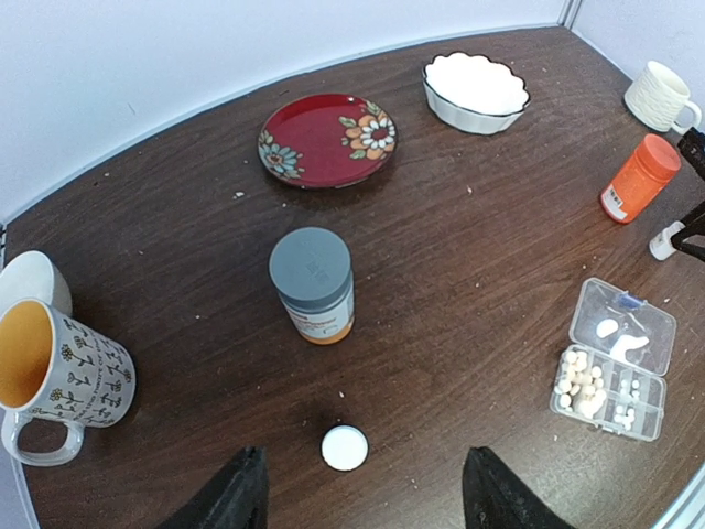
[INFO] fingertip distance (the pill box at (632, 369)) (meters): 0.330
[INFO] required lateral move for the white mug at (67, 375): left
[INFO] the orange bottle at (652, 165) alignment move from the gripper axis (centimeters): right by 29.5; up by 7.0
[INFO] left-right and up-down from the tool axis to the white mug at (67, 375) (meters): left by 0.211; down by 0.059
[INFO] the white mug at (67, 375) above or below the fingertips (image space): above
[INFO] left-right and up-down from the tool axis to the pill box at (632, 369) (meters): right by 0.261; down by 0.116
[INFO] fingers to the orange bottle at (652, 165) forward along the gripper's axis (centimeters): 25.3
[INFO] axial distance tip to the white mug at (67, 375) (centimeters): 8.7
